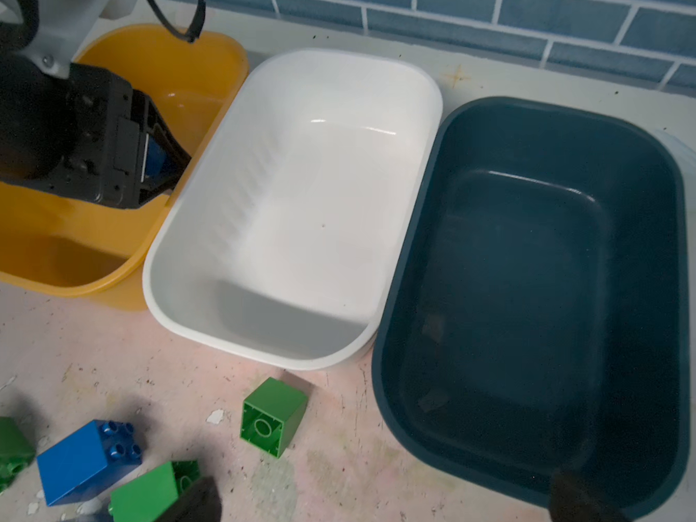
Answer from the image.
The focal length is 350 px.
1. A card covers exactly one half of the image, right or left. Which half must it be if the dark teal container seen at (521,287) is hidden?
right
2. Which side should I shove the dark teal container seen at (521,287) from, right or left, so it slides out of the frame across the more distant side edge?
right
